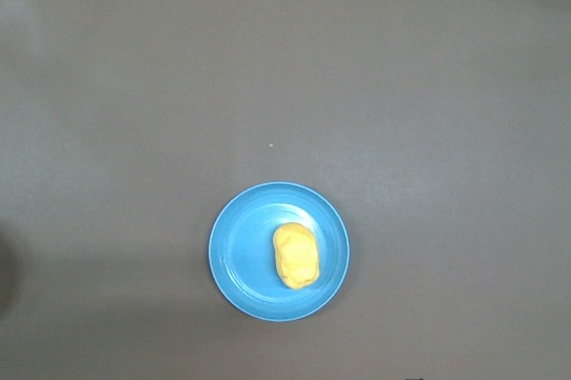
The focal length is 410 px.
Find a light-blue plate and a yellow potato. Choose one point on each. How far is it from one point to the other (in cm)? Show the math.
Light-blue plate: pixel (248, 279), depth ~ 59.1 cm
Yellow potato: pixel (296, 253), depth ~ 54.8 cm
Gap across the image ~ 8.2 cm
Depth gap = 59.1 - 54.8 = 4.3 cm
Straight-line distance = sqrt(gap across the image**2 + depth gap**2) = sqrt(8.2**2 + 4.3**2) = 9.3 cm
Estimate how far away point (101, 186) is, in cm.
57.8
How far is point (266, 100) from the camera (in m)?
0.580
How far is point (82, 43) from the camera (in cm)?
56.4
